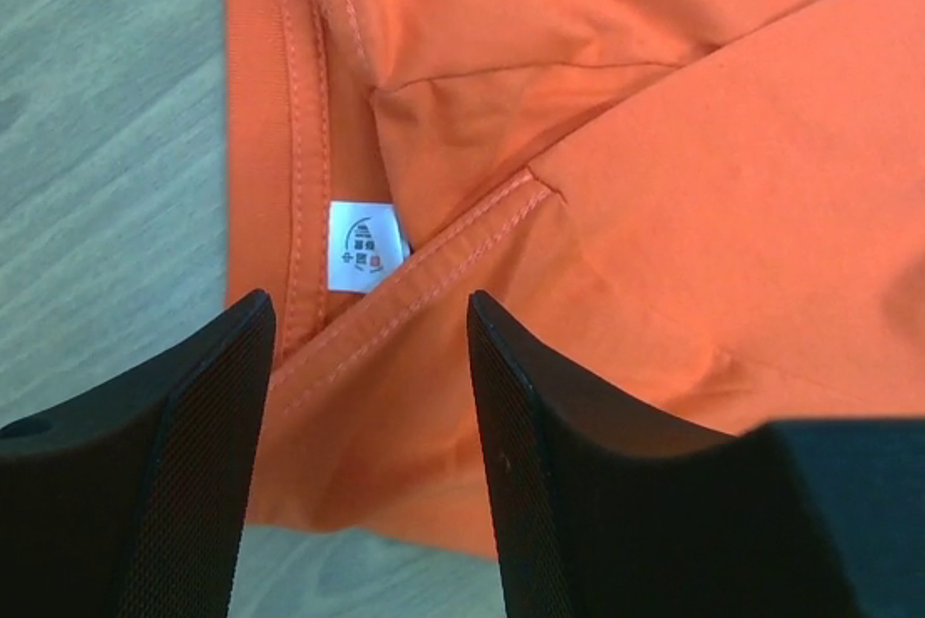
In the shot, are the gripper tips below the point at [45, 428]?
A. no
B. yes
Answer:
A. no
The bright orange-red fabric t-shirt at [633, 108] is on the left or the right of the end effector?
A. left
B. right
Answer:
B. right
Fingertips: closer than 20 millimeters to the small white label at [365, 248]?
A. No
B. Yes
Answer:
A. No
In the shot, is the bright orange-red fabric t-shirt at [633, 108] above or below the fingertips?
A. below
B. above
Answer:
B. above
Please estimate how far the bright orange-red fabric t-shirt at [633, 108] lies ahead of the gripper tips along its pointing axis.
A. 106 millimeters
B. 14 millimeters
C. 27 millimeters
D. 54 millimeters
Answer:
D. 54 millimeters
